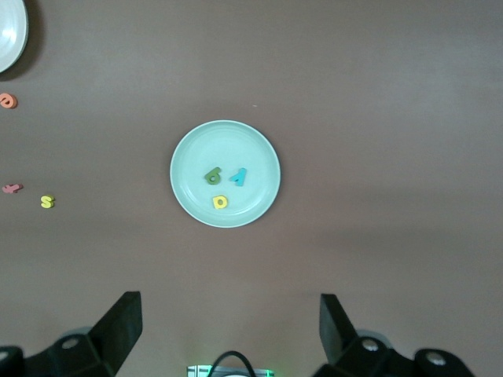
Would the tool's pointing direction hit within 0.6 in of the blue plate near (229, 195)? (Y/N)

N.

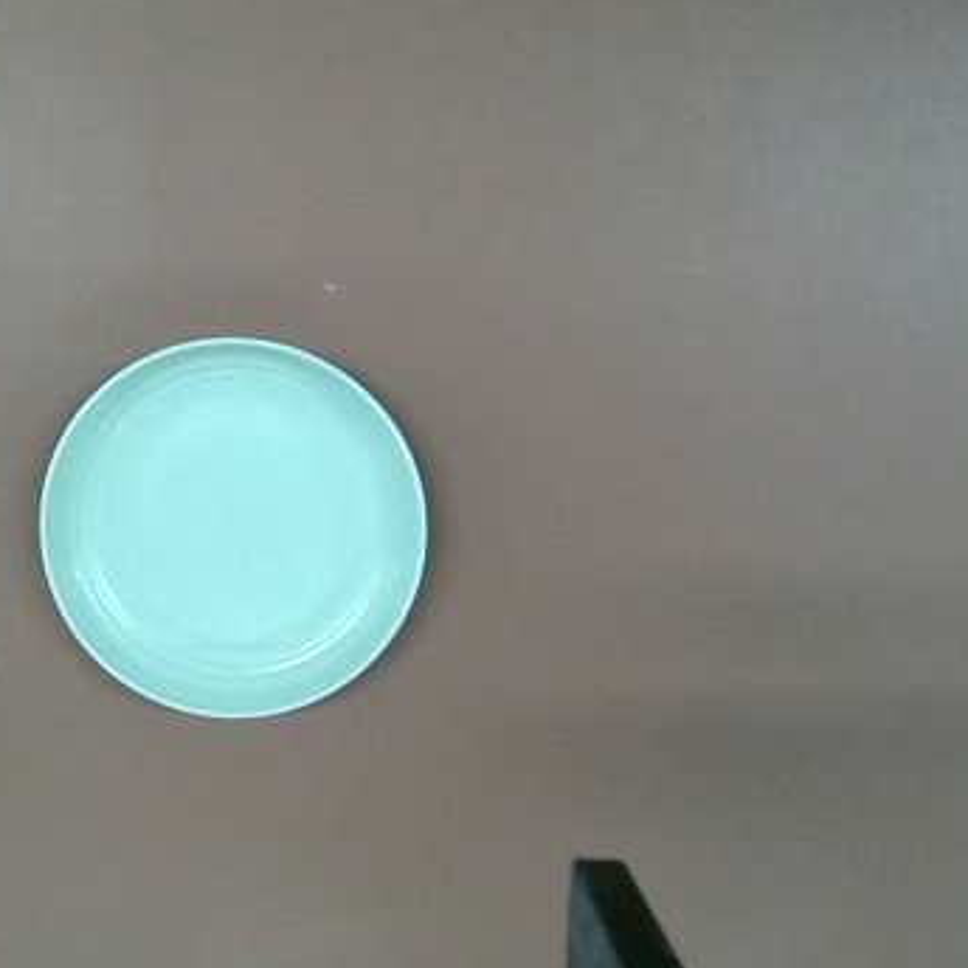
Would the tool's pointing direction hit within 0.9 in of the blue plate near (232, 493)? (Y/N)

N.

